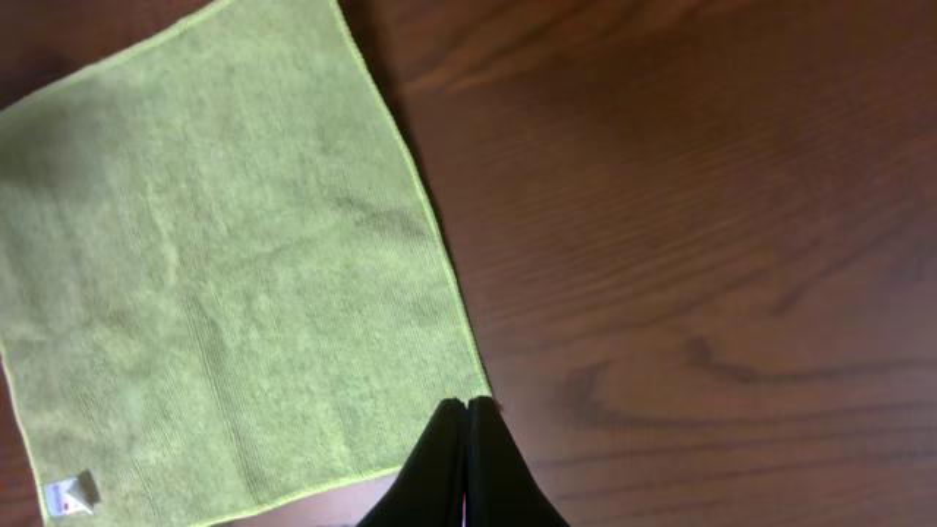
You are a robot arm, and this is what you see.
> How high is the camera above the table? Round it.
The camera is at 28 centimeters.
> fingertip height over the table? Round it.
The tips are 19 centimeters up.
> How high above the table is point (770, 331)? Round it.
Its height is 0 centimeters.
